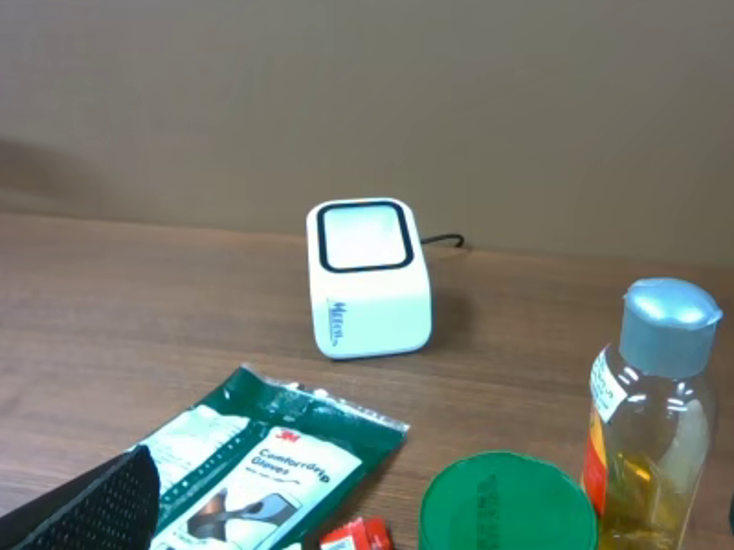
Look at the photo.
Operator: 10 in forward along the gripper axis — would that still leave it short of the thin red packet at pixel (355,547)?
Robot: no
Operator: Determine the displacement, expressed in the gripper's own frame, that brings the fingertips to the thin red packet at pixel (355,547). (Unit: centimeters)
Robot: left 4.5 cm, then down 17.6 cm, then forward 13.5 cm
